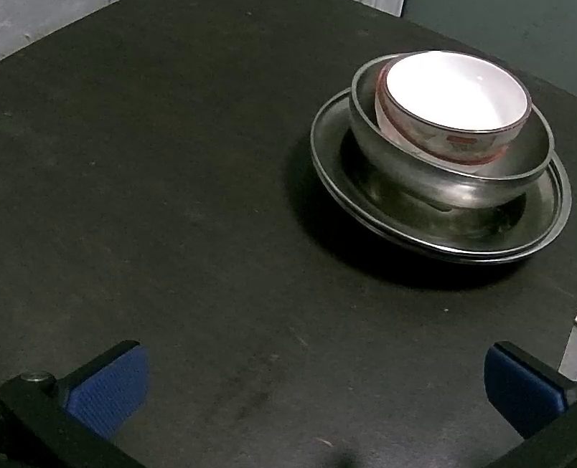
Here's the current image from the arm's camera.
Input: Check: the point at (149, 418) nearer than 500 mm to camera? Reply YES or NO.
Output: YES.
Input: Need depth of the point at (574, 135) from the camera. Measure in mm. A rough figure will do.
Output: About 376 mm.
Input: camera to the point at (80, 46) distance pls
Measure in mm. A rough figure will do.
Output: About 405 mm.
Input: I want to know how far the point at (446, 247) is from the camera. Measure in mm. A rough figure will do.
Output: About 247 mm.
